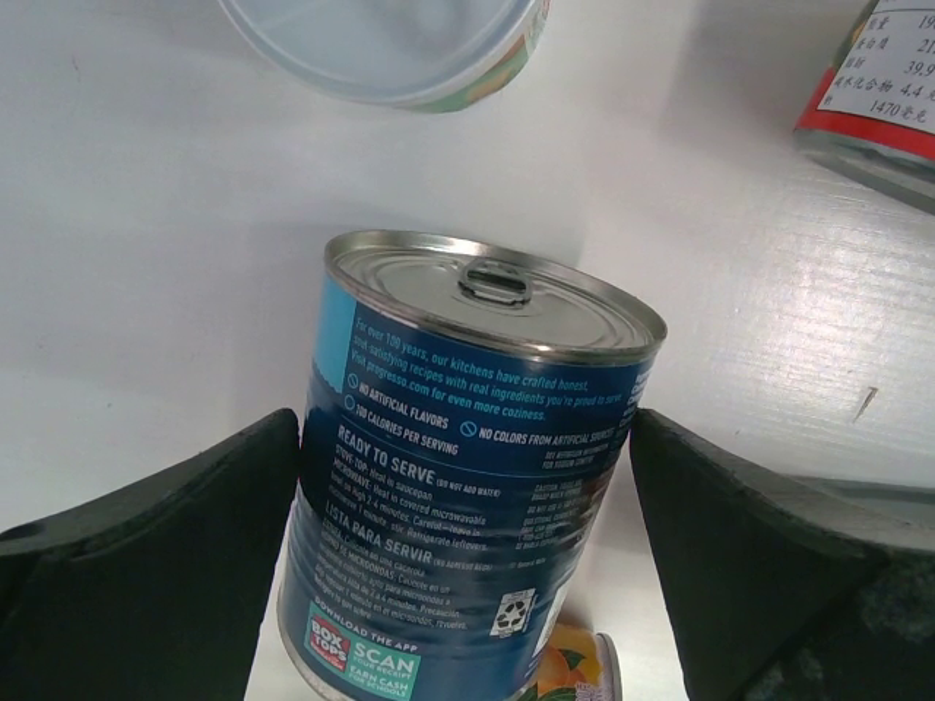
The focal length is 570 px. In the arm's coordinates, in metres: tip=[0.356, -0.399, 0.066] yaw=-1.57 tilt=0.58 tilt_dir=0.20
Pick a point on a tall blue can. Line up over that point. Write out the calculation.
Tall blue can: pixel (468, 482)
Spot straight below the gripper: (463, 422)
Error right in the picture: about 0.007 m
Error up in the picture: about 0.004 m
Picture right, in the arm's axes = (cos(yaw), sin(yaw)) = (cos(-1.57), sin(-1.57)) = (0.001, -1.000)
Picture up, in the arm's axes = (-sin(yaw), cos(yaw)) = (1.000, 0.001)
Move = error right * picture right + error up * picture up = 0.007 * (0.001, -1.000) + 0.004 * (1.000, 0.001) = (0.004, -0.007) m
Target = tip + move = (0.356, -0.399) + (0.004, -0.007) = (0.360, -0.406) m
Distance to move = sqrt(0.004^2 + (-0.007)^2) = 0.008 m
Lined up before the move (within 0.02 m)? 0.008 < 0.02, so yes
